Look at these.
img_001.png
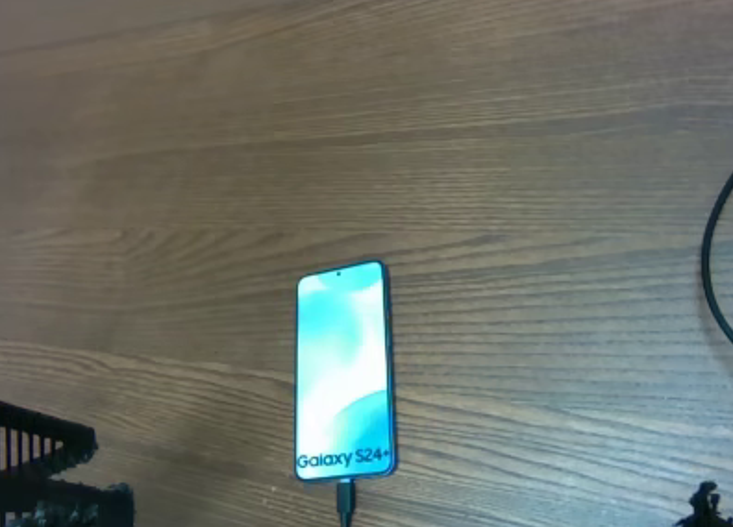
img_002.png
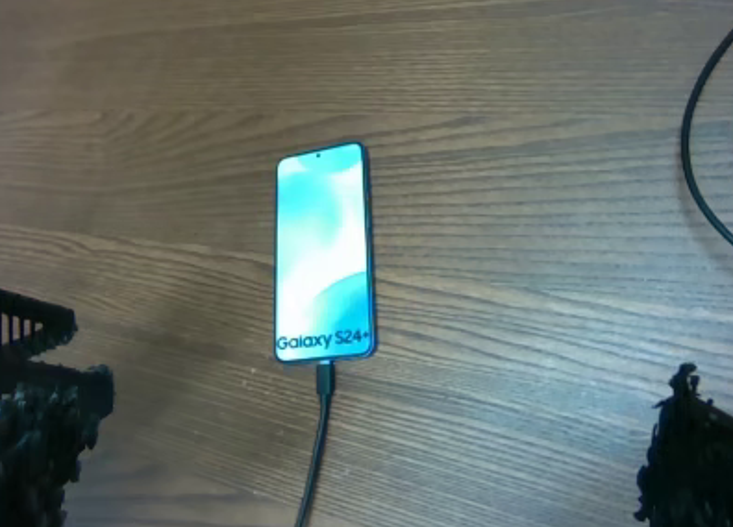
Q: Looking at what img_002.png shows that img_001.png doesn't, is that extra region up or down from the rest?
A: Down.
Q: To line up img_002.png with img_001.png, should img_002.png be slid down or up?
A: Down.
